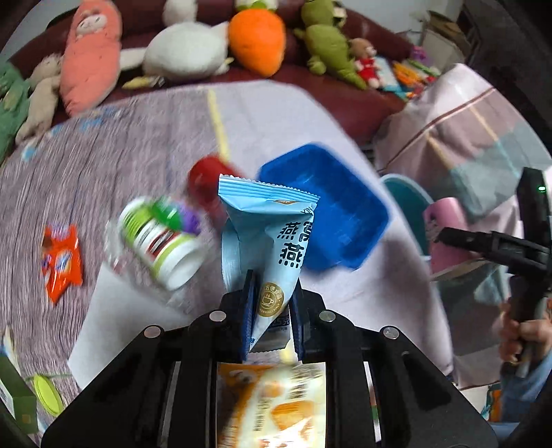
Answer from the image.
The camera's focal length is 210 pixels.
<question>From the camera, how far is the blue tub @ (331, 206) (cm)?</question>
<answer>Roughly 28 centimetres.</answer>
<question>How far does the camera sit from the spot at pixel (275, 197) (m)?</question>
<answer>The camera is 0.10 metres from the spot at pixel (275, 197).</answer>
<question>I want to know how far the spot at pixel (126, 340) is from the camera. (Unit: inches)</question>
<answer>The spot at pixel (126, 340) sits about 6 inches away.</answer>
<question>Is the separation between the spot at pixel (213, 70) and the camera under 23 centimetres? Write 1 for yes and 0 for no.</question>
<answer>0</answer>
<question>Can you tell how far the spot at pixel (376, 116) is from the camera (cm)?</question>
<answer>66 centimetres or so.</answer>
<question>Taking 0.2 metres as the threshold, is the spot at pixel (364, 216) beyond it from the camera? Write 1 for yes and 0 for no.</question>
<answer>1</answer>
